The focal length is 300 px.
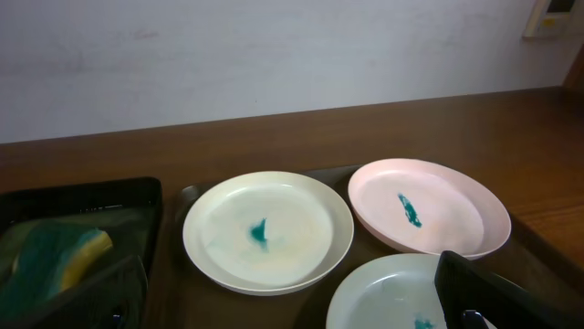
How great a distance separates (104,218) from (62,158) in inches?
8.26

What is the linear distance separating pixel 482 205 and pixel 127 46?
600 millimetres

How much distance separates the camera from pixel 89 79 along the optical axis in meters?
0.51

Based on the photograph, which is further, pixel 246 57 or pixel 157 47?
pixel 246 57

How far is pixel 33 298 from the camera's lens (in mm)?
228

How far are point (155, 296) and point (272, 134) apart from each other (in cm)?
35.2

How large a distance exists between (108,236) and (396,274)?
0.29 m

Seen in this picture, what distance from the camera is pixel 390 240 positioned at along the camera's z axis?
32.3 centimetres

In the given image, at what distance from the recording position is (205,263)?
29.8cm

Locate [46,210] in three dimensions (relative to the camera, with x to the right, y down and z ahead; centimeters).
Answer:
(-29.4, 5.4, 35.0)

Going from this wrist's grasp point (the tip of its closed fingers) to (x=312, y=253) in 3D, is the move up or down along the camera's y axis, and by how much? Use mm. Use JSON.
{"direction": "down", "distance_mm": 61}

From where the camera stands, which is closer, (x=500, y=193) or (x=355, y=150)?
(x=500, y=193)

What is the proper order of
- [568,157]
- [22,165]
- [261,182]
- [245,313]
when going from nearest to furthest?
[245,313]
[261,182]
[22,165]
[568,157]

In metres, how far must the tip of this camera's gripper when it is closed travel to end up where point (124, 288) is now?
0.05

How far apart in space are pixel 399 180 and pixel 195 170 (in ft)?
1.00

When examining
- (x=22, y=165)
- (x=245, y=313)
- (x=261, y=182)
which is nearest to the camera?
(x=245, y=313)

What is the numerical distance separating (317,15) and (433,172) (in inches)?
14.32

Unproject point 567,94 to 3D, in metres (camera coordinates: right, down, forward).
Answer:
(0.752, -0.193, 0.805)

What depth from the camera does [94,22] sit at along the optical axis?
47.2cm

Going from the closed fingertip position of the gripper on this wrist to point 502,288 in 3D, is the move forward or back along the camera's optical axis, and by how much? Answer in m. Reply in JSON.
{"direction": "back", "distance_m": 0.027}

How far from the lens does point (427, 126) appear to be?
60.7cm

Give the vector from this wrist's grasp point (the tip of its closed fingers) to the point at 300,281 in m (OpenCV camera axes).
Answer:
(0.008, 0.079, 0.193)

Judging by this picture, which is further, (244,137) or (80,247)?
(244,137)

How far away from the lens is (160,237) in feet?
1.08

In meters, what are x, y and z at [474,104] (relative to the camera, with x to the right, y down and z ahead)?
(0.443, -0.148, 0.719)

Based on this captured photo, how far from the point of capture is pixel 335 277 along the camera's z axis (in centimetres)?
29.3

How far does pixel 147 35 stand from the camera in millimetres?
503
